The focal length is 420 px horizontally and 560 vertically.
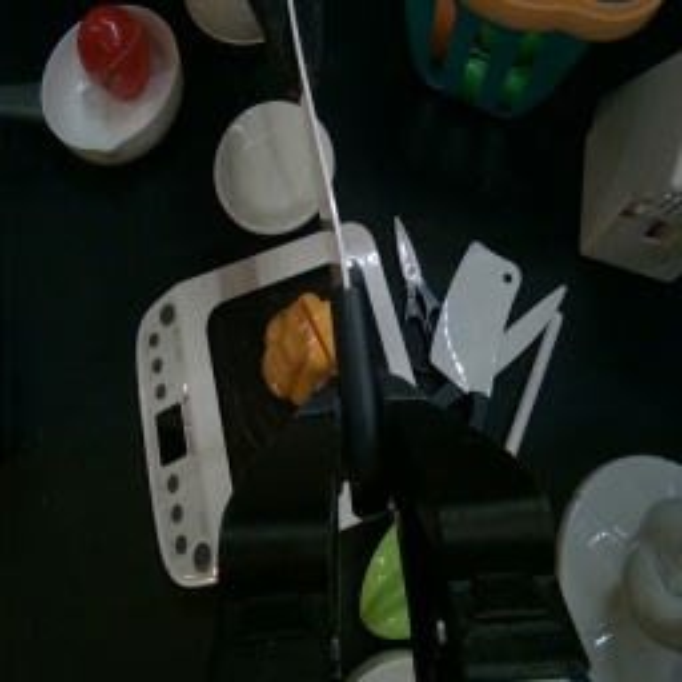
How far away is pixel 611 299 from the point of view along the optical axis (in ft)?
1.07

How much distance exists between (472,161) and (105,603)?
0.38 meters

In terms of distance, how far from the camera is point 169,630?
26.4 centimetres

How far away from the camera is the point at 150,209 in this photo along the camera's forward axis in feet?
1.16

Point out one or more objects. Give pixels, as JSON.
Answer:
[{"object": "white bowl", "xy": [273, 161]}, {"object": "board", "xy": [193, 400]}]

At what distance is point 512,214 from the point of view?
348 mm

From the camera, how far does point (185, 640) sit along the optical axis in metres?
0.26

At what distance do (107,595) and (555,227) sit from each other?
0.39 meters

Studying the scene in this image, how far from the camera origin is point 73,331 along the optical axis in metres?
0.32

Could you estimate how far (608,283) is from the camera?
329 mm

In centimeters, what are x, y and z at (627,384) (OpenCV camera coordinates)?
(21.3, 2.4, 30.7)

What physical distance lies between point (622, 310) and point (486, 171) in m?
0.14

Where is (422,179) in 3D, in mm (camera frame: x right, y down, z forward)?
(70, -104, 358)

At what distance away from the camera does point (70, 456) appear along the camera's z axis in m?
0.30

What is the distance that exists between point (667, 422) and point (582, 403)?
0.199 ft
